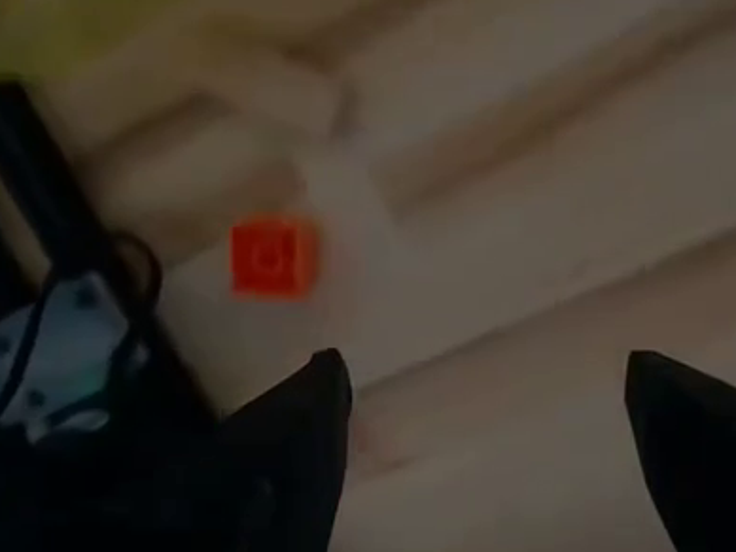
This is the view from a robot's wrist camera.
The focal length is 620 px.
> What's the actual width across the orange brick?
The orange brick is roughly 1.5 inches across.
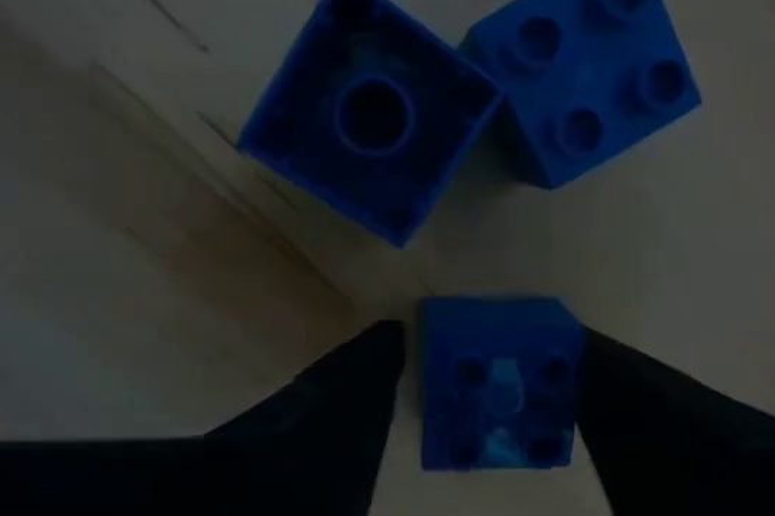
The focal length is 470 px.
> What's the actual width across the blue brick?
The blue brick is roughly 1.1 inches across.
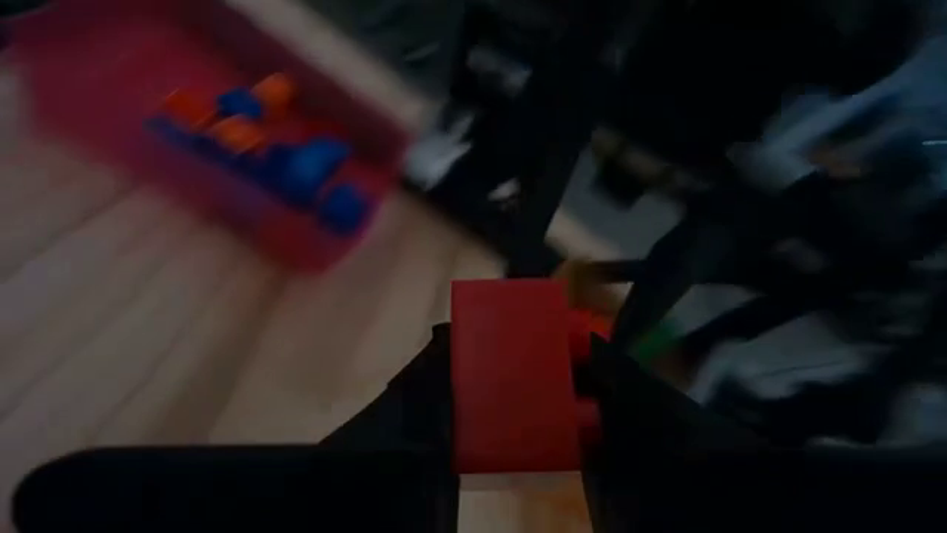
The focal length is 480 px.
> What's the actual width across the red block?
The red block is roughly 0.8 inches across.
